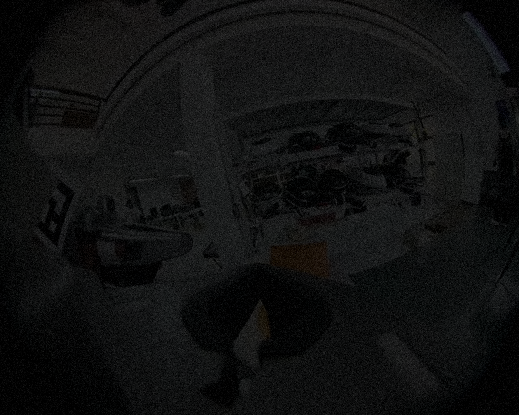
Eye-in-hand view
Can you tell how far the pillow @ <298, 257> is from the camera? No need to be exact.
It's 0.7 m away.
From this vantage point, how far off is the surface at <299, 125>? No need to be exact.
1.2 m from the camera.
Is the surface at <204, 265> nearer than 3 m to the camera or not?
yep
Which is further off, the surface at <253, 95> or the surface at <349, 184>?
The surface at <253, 95>.
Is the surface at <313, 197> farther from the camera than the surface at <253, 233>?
nope
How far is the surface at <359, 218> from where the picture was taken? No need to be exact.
I'd say 1.3 m.
